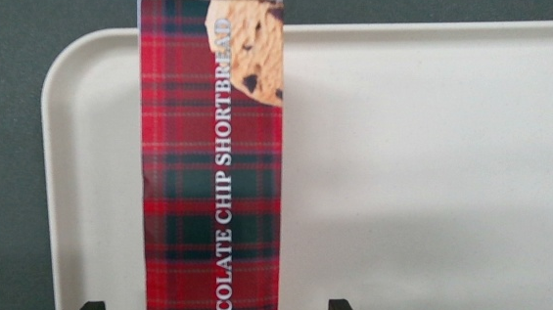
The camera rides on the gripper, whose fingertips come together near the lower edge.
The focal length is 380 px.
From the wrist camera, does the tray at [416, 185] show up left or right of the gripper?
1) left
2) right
2) right
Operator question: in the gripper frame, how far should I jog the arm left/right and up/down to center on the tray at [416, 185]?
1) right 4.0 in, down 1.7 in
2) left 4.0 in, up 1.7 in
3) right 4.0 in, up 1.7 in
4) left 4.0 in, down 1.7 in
3) right 4.0 in, up 1.7 in
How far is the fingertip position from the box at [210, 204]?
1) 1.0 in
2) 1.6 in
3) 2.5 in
3) 2.5 in
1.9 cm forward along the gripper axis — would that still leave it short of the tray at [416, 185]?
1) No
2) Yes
2) Yes
